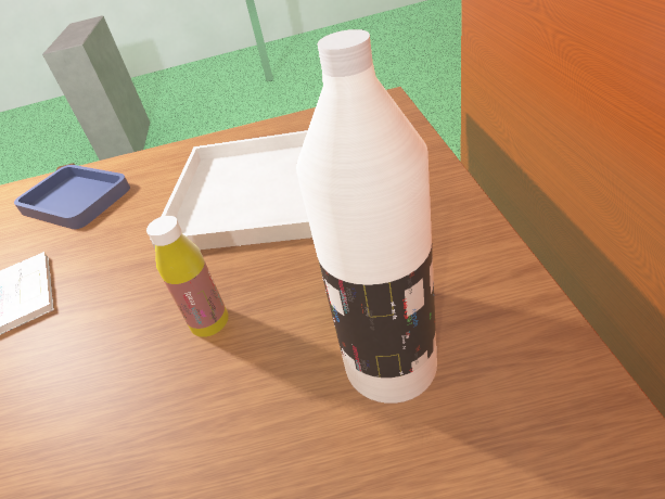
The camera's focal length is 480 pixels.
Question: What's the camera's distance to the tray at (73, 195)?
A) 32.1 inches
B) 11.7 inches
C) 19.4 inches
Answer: A

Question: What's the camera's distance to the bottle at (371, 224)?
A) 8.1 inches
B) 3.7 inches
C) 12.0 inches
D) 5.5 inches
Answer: C

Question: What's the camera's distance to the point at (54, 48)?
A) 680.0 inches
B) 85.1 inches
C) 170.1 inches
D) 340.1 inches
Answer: B

